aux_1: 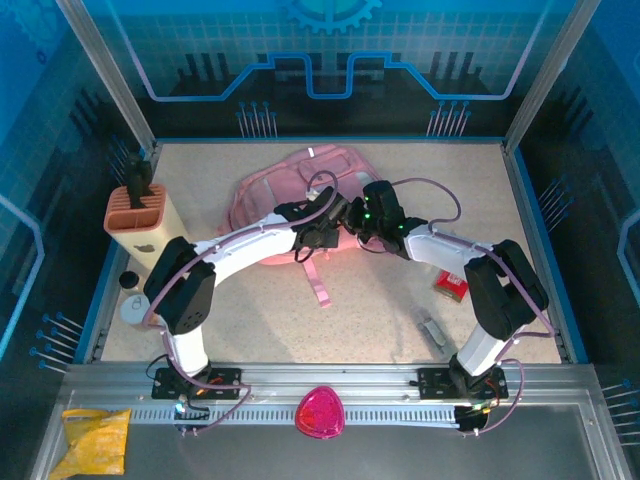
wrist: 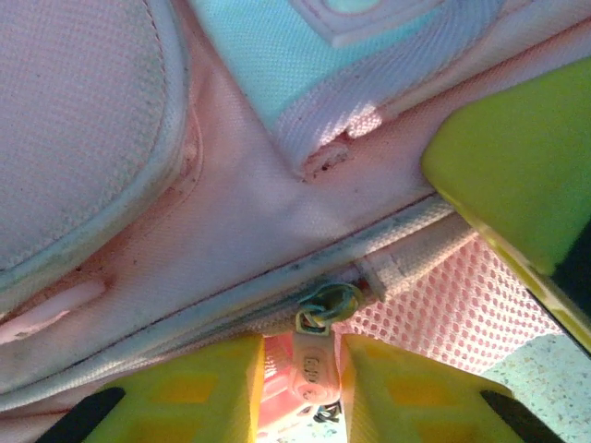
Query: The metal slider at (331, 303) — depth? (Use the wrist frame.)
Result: I'd estimate 8.0 cm.
